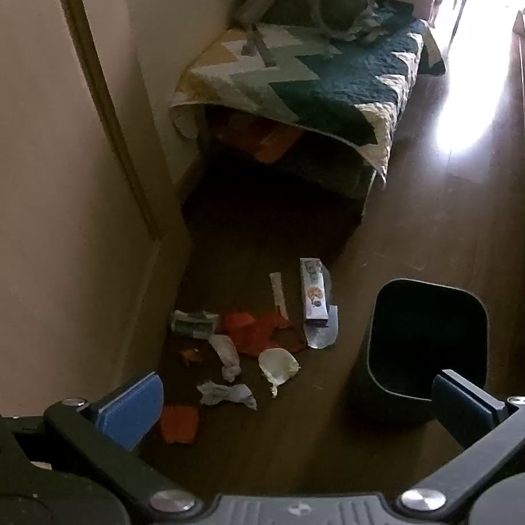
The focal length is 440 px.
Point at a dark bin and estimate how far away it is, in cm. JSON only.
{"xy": [377, 395], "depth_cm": 80.6}
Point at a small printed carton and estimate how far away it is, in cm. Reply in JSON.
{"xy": [314, 289], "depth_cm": 111.1}
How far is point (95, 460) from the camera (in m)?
0.07
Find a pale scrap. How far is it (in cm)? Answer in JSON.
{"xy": [277, 364], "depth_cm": 103.6}
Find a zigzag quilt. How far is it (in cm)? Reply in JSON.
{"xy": [303, 80], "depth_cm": 98.8}
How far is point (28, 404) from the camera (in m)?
0.55
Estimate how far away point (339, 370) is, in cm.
103.3
